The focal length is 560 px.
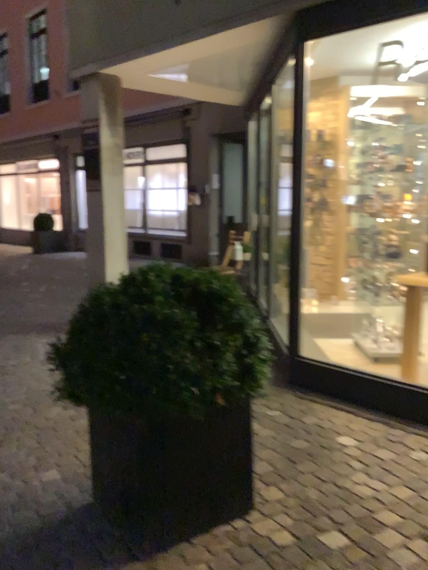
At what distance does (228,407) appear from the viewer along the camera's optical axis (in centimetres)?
210

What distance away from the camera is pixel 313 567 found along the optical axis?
75.5 inches

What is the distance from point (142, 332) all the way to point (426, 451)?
5.53 feet

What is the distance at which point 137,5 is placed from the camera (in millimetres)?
4371

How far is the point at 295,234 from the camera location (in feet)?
11.7

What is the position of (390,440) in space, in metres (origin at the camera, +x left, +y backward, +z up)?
(-0.91, -2.87, -0.80)

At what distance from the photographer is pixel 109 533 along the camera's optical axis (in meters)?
2.13

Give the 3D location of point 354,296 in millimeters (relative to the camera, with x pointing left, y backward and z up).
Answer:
(-1134, -4479, -94)

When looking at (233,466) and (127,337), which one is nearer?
(127,337)

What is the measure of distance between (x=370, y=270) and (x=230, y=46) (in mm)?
1996

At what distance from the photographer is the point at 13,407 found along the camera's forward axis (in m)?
3.48

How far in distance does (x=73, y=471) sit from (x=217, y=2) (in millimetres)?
3114

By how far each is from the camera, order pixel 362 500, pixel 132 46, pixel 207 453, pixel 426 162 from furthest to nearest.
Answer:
pixel 132 46 > pixel 426 162 > pixel 362 500 > pixel 207 453

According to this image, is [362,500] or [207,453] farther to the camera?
[362,500]

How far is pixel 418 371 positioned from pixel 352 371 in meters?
0.62

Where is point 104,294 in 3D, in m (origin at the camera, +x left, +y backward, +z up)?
(0.40, -2.05, -0.03)

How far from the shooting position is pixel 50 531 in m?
2.16

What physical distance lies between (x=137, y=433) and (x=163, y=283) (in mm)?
542

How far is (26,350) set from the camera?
4818 mm

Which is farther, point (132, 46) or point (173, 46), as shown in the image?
point (132, 46)

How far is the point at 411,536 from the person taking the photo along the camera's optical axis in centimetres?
209

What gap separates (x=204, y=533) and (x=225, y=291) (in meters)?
0.92

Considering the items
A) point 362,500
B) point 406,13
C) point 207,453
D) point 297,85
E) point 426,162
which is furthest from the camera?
point 426,162
